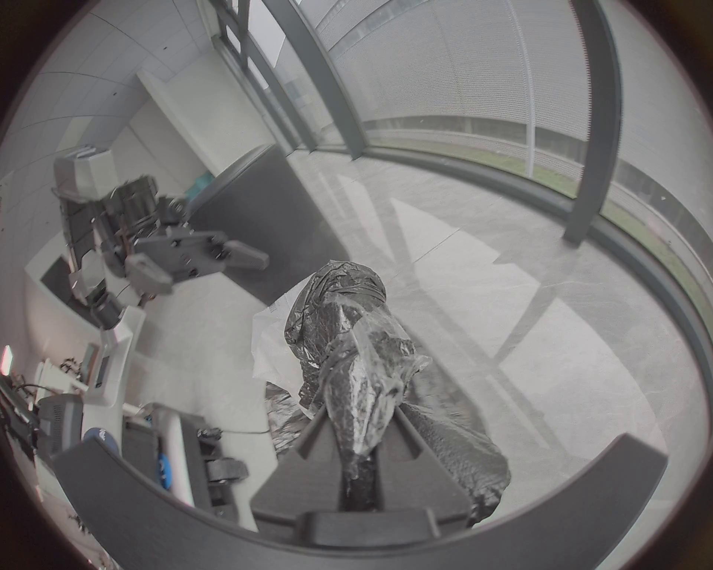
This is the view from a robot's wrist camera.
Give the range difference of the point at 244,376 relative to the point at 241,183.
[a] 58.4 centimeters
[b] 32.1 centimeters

b

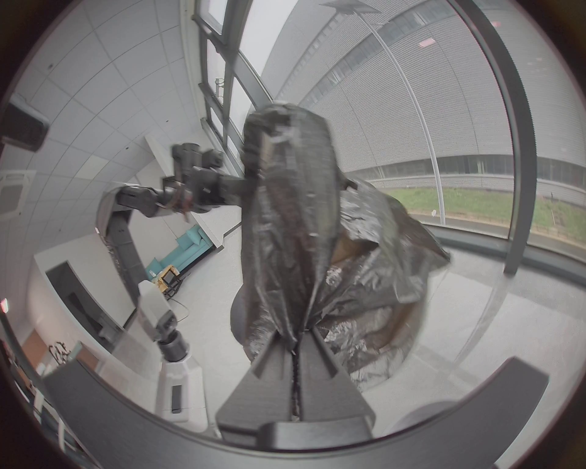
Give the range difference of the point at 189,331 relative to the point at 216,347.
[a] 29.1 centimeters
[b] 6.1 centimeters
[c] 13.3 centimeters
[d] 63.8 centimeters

a

